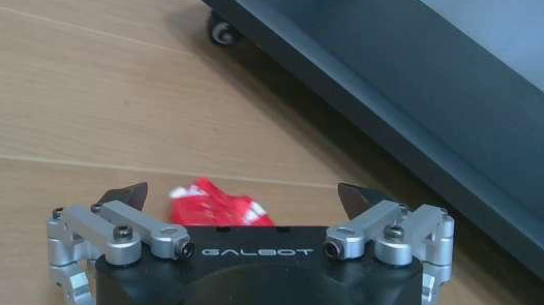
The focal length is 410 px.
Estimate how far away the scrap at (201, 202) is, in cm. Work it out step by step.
True size ≈ 5.2 cm
Edges: (171, 202), (255, 202)
Size in pixels = 255 - 171 = 84 px
Distance from the camera = focal length * true size / size in pixels = 410 * 5.2 / 84 = 25.4 cm
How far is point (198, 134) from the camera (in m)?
0.321
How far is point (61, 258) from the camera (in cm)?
16.0
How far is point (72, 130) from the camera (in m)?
0.266
